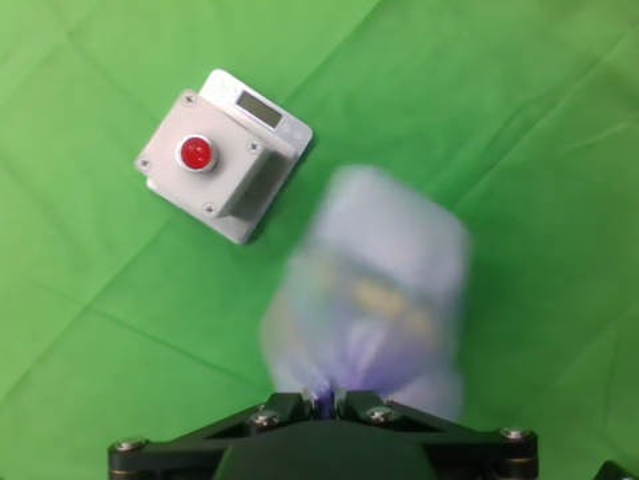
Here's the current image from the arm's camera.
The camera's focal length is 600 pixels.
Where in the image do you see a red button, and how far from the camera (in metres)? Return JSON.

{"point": [195, 154], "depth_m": 0.447}

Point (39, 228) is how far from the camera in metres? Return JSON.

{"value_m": 0.576}

